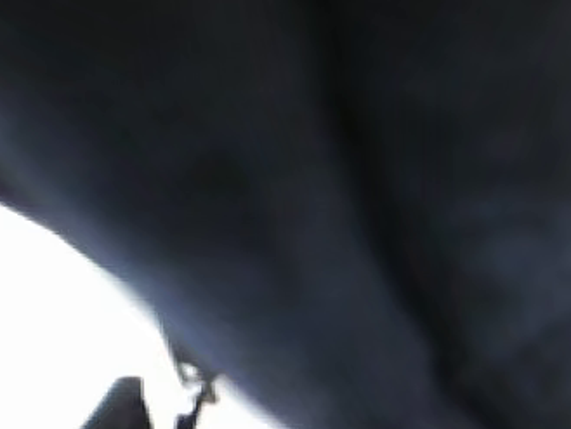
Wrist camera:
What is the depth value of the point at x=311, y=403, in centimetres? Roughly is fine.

Measured from the camera, the point at x=311, y=403 is 8 cm away.

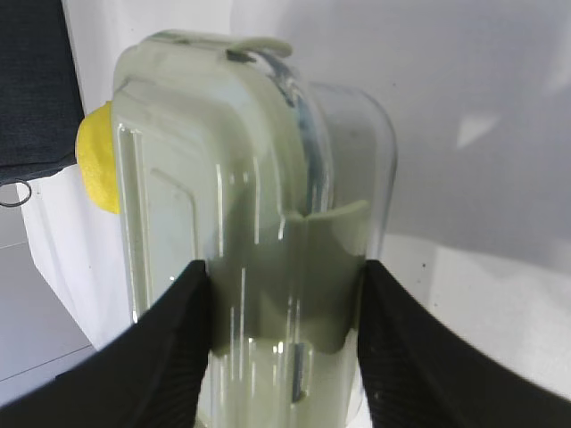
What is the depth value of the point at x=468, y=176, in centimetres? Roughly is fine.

Measured from the camera, the point at x=468, y=176 is 12 cm away.

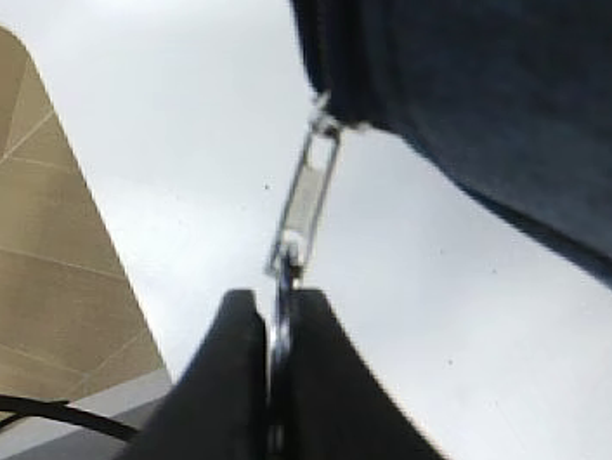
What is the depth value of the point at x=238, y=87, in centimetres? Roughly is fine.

Measured from the camera, the point at x=238, y=87 is 28 cm away.

